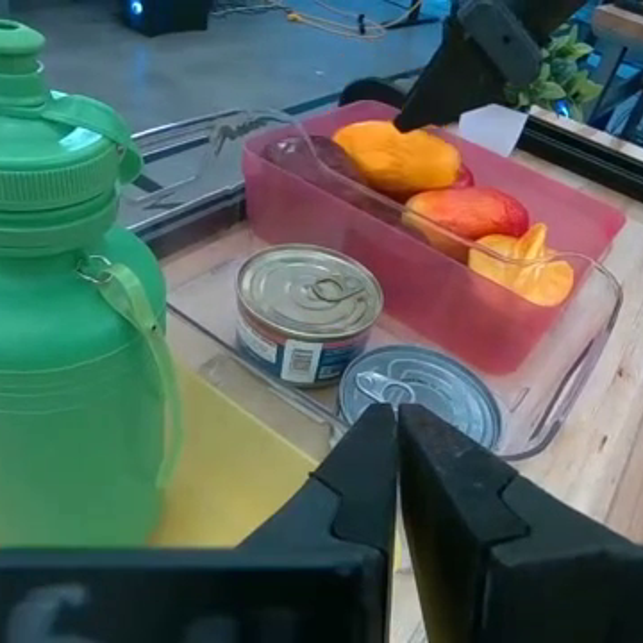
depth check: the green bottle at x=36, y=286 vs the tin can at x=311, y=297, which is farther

the tin can

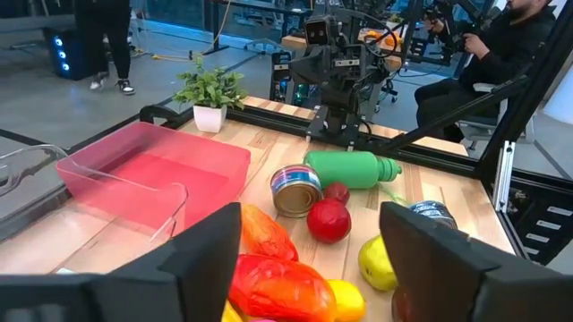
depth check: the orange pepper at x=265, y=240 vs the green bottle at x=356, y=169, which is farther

the green bottle

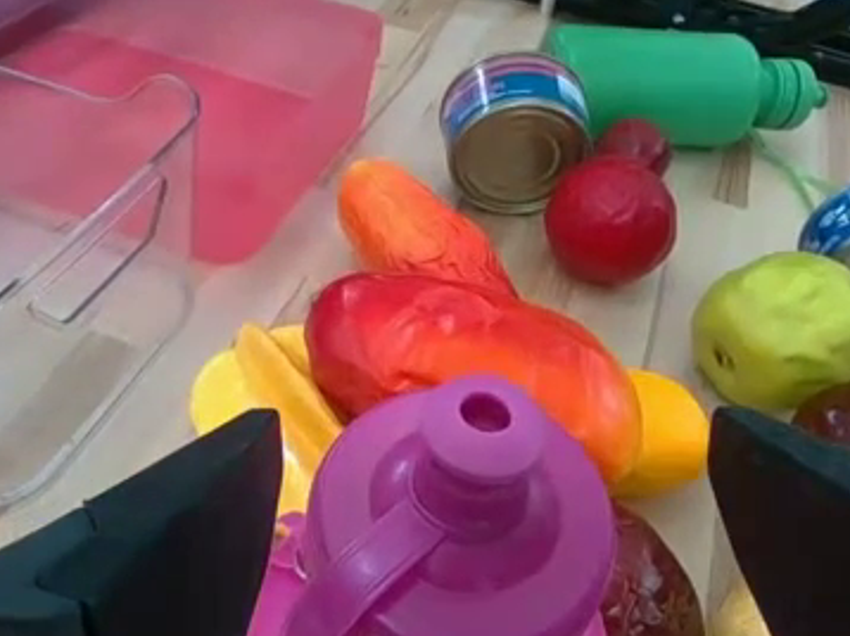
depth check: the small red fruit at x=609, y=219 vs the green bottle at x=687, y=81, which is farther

the green bottle

